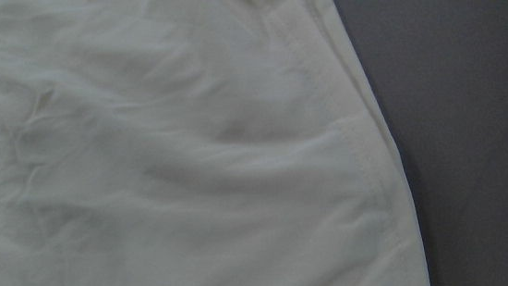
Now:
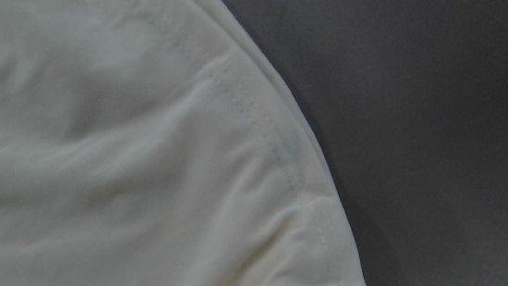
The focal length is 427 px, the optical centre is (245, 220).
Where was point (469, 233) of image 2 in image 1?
out of view
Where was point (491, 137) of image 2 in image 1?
out of view
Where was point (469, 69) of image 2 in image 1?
out of view
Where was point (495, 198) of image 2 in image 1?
out of view
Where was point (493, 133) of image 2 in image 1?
out of view
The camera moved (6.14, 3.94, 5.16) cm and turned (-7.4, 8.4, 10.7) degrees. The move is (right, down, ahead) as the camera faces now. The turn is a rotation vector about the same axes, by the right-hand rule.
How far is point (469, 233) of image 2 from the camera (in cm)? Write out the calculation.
Same point in image 1: out of view, so can't triangulate
Depth ≈ 19.3 cm
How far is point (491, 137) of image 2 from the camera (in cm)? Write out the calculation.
Same point in image 1: out of view, so can't triangulate
Depth ≈ 18.8 cm
